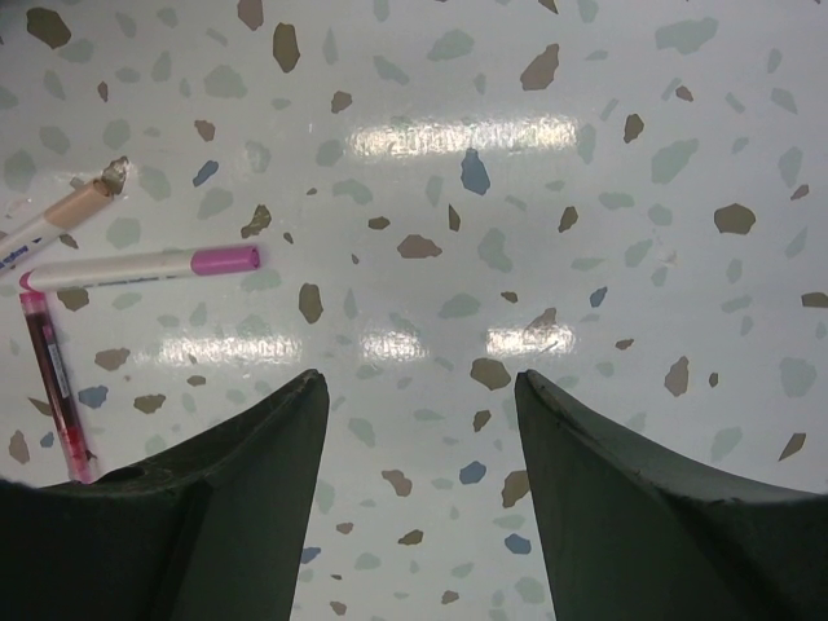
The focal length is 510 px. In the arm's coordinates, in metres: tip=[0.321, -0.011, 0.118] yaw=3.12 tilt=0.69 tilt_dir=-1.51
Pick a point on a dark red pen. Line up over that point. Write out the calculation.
Dark red pen: pixel (42, 330)
Spot straight below the gripper: (436, 313)
Gap right in the image ≈ -0.209 m
Gap up in the image ≈ -0.010 m
Image right, in the arm's axes = (cos(yaw), sin(yaw)) = (cos(3.12), sin(3.12)) = (-1.000, 0.022)
Image up, in the arm's axes = (-sin(yaw), cos(yaw)) = (-0.022, -1.000)
Move = gap right × image right + gap up × image up = -0.209 × (-1.000, 0.022) + (-0.010) × (-0.022, -1.000) = (0.209, 0.005) m
New position = tip + move = (0.321, -0.011) + (0.209, 0.005) = (0.530, -0.006) m
Length of the move = √(0.209² + 0.005²) = 0.209 m
Already lined up (within 0.02 m)? 0.209 ≥ 0.02, so no
